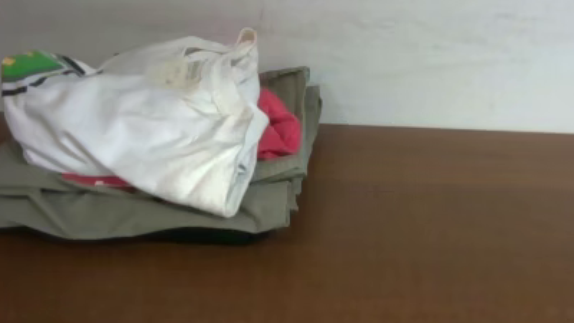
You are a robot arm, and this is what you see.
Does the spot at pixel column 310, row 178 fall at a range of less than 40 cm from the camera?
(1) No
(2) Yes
(1) No
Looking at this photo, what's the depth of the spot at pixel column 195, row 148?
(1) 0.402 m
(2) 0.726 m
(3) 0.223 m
(1) 0.402 m
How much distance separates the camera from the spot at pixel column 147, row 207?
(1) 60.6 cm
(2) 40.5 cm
(2) 40.5 cm
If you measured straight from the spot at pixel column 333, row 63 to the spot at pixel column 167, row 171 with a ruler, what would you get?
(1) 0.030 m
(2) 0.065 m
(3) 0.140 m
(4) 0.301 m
(4) 0.301 m
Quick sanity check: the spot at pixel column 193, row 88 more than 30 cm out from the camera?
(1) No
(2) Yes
(2) Yes
